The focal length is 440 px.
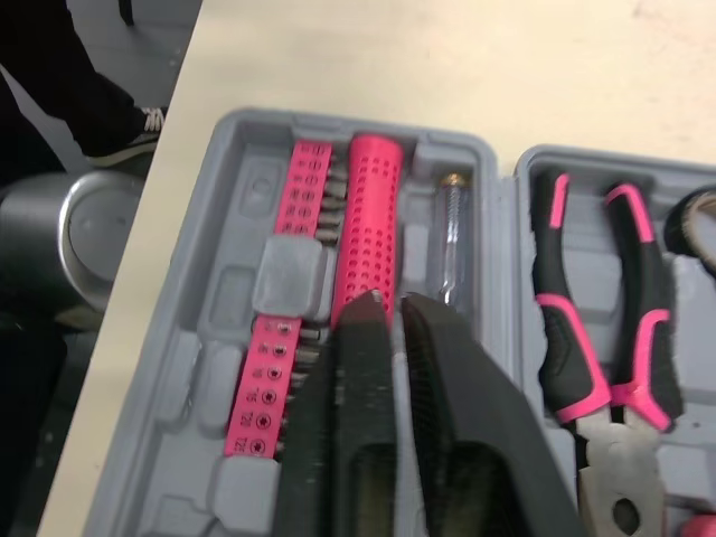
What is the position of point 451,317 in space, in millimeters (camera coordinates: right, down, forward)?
(17, 9, 82)

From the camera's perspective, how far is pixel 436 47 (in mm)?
234

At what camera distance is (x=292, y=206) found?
0.577 feet

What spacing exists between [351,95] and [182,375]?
15.2cm

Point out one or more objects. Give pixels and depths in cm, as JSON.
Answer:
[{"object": "hammer", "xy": [371, 207], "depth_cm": 17.4}]

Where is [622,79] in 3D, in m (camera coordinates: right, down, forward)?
(0.142, -0.102, 0.230)

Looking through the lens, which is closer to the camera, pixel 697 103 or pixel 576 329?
pixel 576 329

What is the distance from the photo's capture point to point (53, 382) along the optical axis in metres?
0.236

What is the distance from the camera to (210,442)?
0.469 ft

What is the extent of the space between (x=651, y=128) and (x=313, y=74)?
0.571 ft

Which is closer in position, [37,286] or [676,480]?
[676,480]

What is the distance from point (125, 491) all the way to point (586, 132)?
0.244 m

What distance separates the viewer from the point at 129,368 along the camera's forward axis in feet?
0.525

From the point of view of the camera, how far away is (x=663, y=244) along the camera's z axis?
182mm

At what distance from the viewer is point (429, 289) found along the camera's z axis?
16.7 cm

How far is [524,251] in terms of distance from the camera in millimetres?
169

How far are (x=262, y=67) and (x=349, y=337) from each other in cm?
19.4

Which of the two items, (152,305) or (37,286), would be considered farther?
(37,286)
